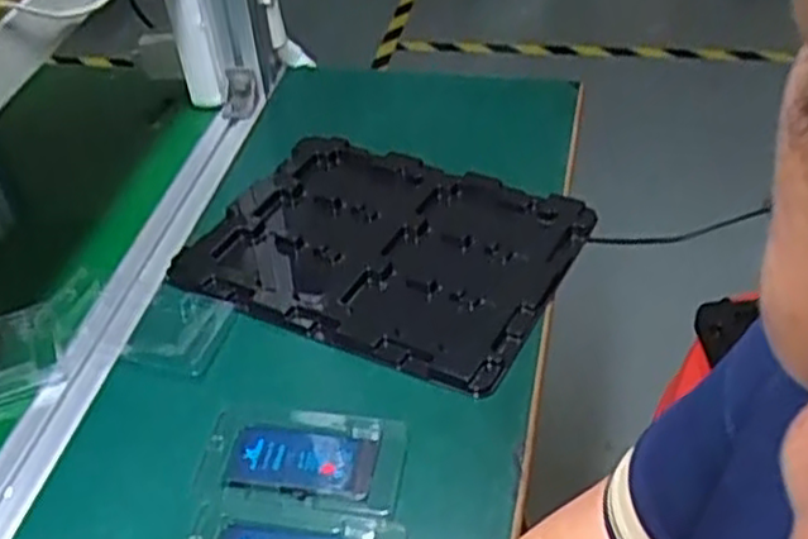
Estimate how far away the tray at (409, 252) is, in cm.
68.9
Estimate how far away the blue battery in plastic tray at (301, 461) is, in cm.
55.8
